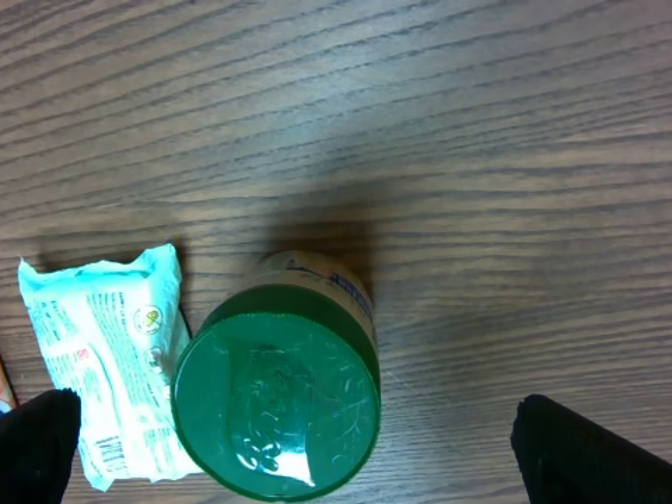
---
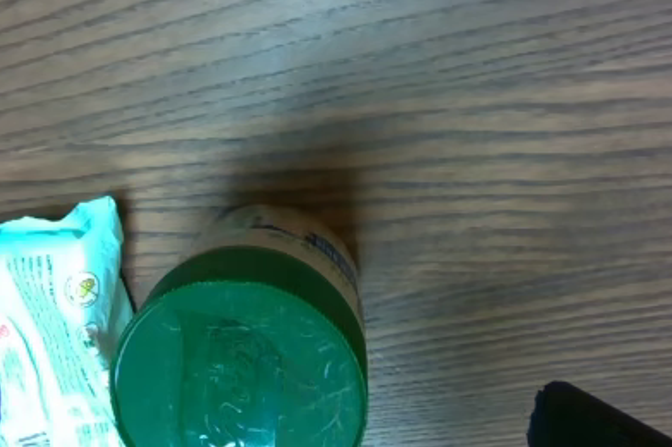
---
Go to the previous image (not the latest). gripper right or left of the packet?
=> right
